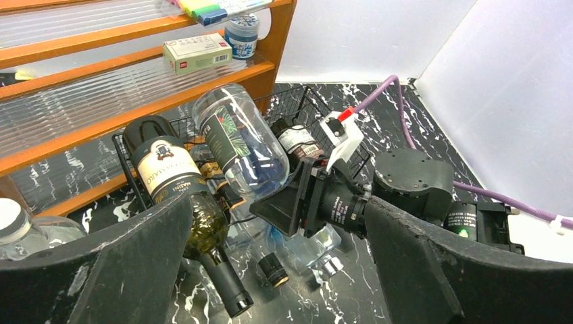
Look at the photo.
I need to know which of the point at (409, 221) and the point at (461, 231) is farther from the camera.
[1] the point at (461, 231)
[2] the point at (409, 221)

1

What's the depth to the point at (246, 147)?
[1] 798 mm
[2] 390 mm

2

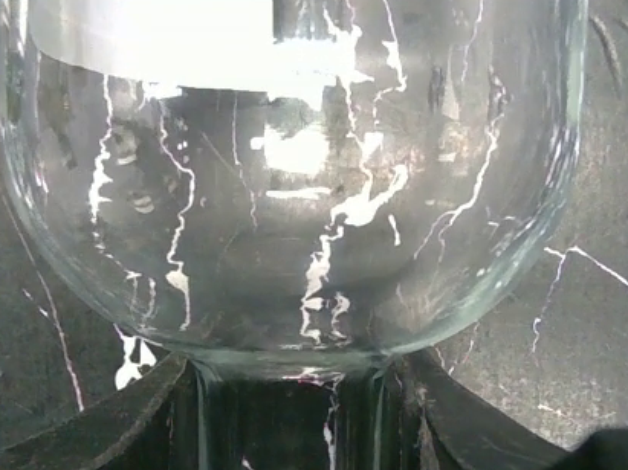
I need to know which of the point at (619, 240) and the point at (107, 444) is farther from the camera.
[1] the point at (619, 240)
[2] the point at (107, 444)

1

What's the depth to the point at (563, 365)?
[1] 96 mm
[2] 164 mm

2

